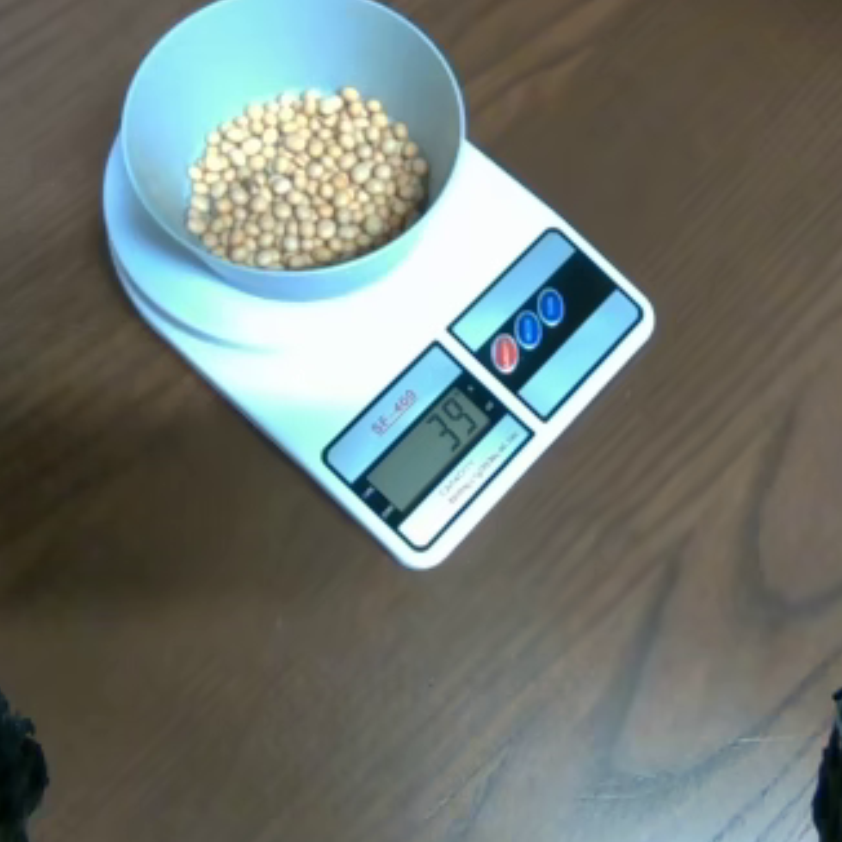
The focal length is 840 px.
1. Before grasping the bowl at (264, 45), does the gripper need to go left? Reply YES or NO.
YES.
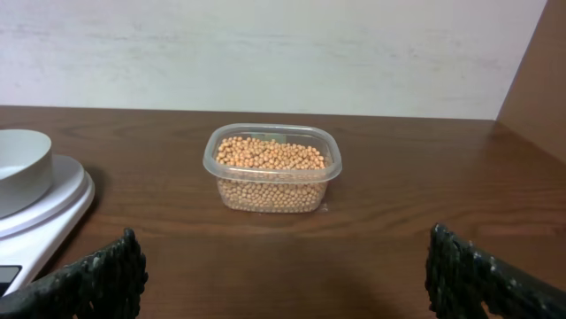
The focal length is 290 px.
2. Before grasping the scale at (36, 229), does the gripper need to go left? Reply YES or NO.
YES.
